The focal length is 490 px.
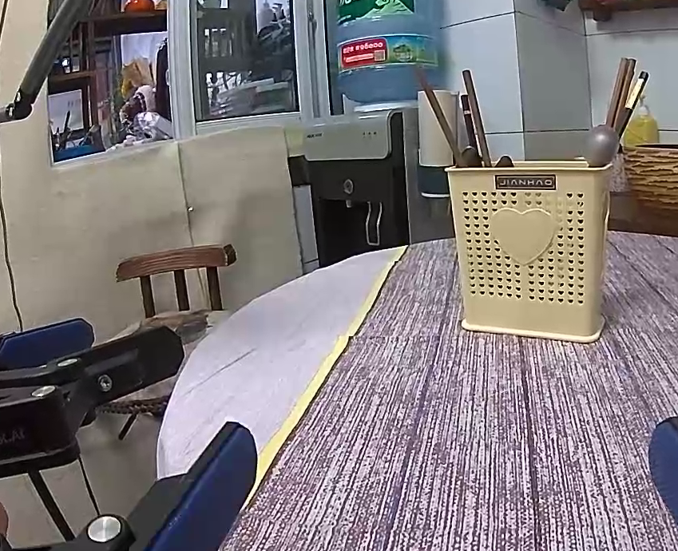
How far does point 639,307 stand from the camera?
43.3 centimetres

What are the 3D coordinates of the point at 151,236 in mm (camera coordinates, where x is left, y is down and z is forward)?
(430, -86, 1058)

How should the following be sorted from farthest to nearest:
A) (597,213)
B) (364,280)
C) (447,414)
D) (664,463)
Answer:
(364,280) > (597,213) > (447,414) > (664,463)

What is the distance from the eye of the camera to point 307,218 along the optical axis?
1311mm

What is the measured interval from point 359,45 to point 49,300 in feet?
2.906

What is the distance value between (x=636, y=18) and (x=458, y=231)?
1171 mm

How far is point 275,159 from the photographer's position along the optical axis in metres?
1.235

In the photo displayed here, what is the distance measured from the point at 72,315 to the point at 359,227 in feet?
2.339

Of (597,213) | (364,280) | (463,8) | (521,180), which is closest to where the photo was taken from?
(597,213)

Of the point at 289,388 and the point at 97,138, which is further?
the point at 97,138

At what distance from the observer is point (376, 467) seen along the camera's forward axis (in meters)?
0.280

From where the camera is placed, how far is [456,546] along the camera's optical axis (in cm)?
20.7

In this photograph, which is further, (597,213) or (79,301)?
(79,301)

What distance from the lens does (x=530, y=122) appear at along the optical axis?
106.9 cm

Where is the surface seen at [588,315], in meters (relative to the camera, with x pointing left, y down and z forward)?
(-0.212, 0.034, 0.382)

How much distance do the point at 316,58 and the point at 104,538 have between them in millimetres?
1382

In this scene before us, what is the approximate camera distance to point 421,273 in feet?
2.112

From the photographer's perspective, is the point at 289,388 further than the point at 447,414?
Yes

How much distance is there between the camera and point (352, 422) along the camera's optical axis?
0.335 m

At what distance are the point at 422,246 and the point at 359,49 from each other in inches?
22.14

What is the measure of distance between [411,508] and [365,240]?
0.994 m

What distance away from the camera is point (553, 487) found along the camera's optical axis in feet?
0.753

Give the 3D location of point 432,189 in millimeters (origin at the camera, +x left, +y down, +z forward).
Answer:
(-199, -187, 1042)
